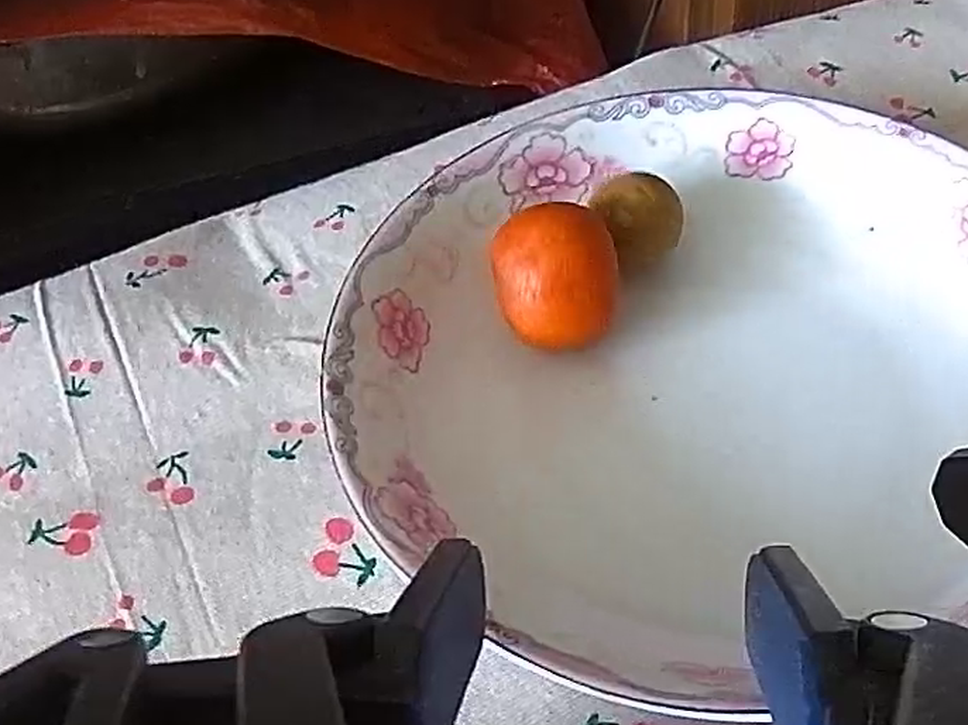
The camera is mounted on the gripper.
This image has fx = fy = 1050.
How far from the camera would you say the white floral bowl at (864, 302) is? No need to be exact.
27 cm
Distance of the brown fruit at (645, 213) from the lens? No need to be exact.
26 cm
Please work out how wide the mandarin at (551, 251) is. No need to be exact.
3 cm
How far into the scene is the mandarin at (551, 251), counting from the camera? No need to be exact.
24 cm
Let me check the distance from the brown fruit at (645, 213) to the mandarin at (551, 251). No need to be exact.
3 cm
